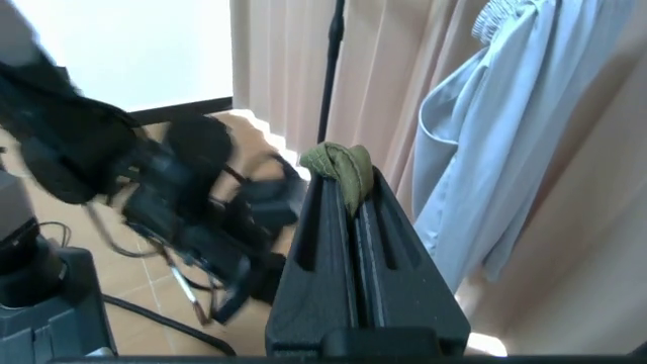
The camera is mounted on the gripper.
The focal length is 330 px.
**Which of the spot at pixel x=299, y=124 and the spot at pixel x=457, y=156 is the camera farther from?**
spot at pixel x=299, y=124

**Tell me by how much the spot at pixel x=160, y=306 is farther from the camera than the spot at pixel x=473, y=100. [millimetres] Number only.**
642

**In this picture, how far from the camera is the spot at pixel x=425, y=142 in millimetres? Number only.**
390

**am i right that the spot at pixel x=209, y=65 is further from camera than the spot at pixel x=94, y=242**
yes

